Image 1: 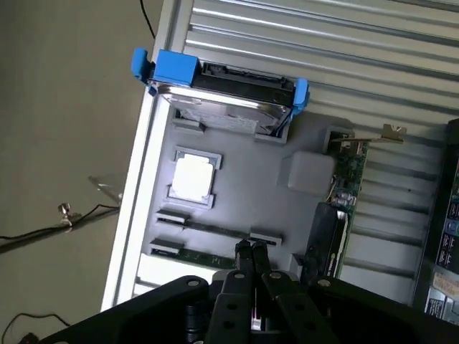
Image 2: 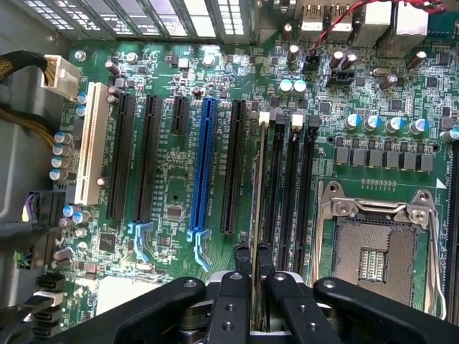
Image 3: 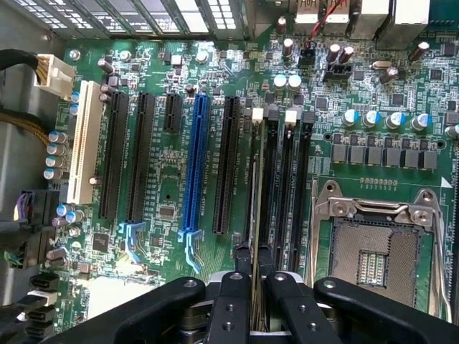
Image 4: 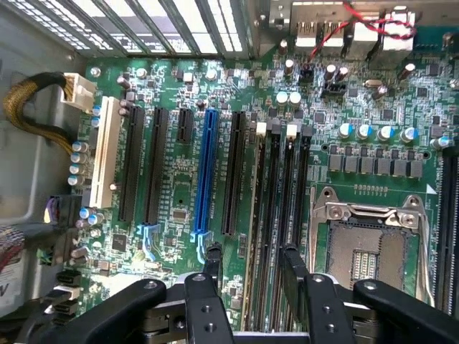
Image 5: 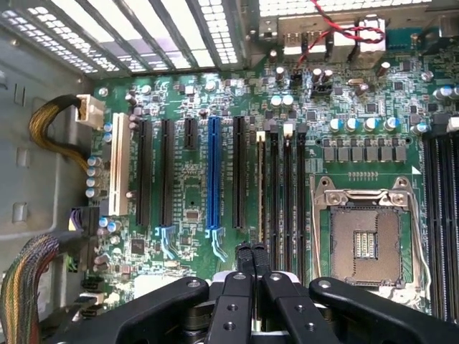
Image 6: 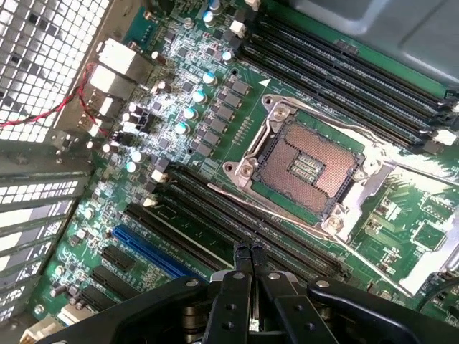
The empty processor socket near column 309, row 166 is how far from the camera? Estimated at 0.196 m.
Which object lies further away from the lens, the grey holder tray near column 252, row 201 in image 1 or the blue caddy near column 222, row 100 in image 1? Probably the grey holder tray.
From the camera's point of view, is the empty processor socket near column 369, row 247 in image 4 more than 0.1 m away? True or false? true
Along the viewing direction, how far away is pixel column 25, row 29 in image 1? 1.245 m or so.
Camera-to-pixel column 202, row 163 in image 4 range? It's about 0.206 m away.
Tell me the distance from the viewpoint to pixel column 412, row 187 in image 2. Roughly 0.180 m.
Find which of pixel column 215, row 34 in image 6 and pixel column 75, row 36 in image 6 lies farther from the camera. That's pixel column 215, row 34 in image 6.
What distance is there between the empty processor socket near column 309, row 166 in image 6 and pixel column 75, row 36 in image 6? My estimate is 0.172 m.
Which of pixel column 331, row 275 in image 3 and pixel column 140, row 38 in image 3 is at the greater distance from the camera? Pixel column 140, row 38 in image 3 is the farther one.
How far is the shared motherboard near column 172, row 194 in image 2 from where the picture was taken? That's 0.200 m.
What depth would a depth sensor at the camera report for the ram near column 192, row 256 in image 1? Roughly 0.323 m.
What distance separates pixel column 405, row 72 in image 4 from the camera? Around 0.185 m.
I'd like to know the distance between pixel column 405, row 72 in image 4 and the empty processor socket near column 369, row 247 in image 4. It comes to 0.120 m.
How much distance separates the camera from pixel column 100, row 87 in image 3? Estimated at 0.196 m.
